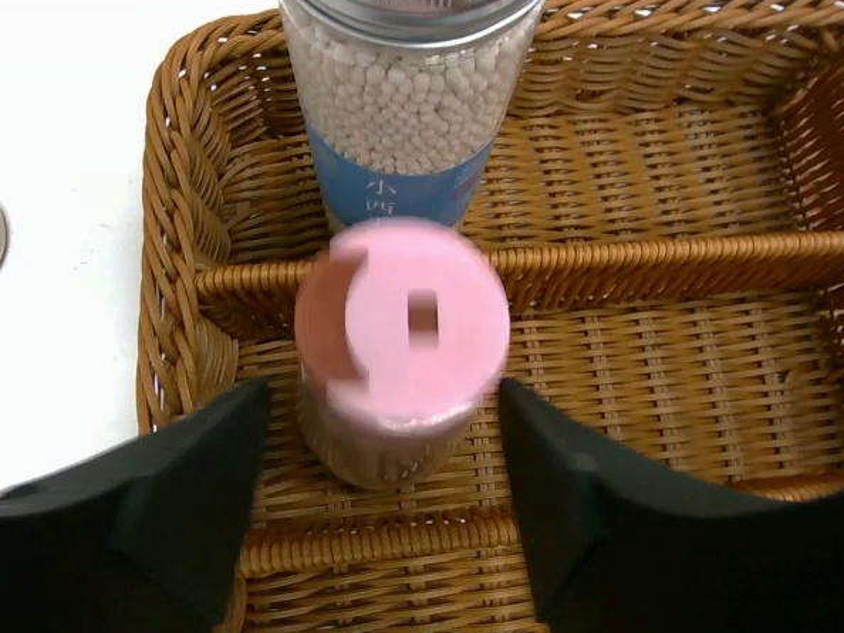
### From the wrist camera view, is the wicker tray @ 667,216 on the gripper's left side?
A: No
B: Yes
A: No

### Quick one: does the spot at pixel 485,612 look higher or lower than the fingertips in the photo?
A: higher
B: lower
B: lower

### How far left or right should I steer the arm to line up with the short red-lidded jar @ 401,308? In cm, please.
right by 0.5 cm

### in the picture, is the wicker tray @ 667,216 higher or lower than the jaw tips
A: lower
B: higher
B: higher

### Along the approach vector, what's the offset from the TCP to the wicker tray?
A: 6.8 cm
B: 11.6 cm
B: 11.6 cm

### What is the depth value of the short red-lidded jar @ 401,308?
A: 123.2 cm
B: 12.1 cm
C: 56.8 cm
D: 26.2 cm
B: 12.1 cm

